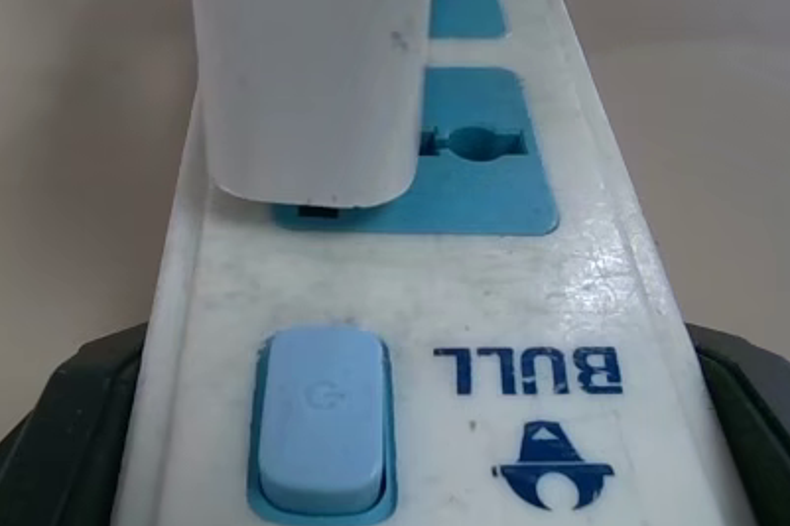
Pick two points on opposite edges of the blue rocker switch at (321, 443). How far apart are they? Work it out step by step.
True span ≈ 1.8 cm
Endpoints: (321, 326), (321, 517)
Apparent span = 517 - 326 = 191 px
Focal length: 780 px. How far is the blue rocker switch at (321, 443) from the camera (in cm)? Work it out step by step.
Distance = focal length * true span / apparent span = 780 * 1.8 / 191 = 7.4 cm
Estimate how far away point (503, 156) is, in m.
0.097
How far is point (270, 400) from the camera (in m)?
0.070
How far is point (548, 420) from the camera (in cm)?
7.3
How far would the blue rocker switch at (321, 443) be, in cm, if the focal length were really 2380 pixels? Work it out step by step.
Distance = focal length * true span / apparent span = 2380 * 1.8 / 191 = 22.4 cm
